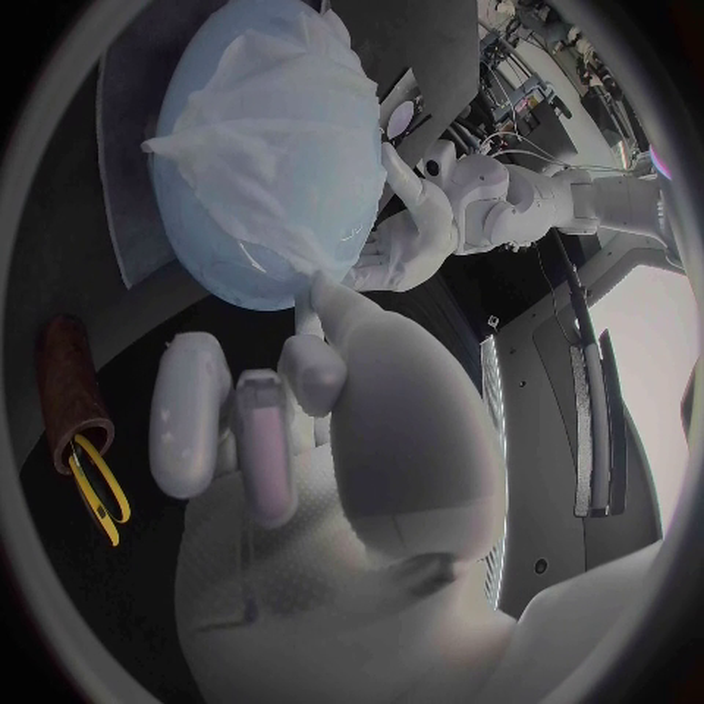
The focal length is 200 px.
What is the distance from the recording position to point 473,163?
174 mm

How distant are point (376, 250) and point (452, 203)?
0.111 m

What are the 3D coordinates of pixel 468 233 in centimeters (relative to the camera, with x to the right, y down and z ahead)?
(16.4, -12.6, 21.9)

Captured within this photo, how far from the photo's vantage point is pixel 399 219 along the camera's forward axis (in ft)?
0.761

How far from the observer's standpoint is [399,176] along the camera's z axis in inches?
5.84

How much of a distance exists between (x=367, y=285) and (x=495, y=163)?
210mm

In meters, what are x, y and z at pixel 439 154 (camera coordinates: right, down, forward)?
(0.109, -0.185, 0.174)

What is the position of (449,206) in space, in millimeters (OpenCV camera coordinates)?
(115, -130, 181)

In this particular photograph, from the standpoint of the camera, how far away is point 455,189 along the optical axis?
7.35 inches

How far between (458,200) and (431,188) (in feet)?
0.168

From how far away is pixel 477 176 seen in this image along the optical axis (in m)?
0.169

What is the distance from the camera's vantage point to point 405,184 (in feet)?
0.504

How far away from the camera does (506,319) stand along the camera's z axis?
2.226 meters

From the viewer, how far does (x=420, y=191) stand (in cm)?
16.4

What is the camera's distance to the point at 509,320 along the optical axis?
2209mm
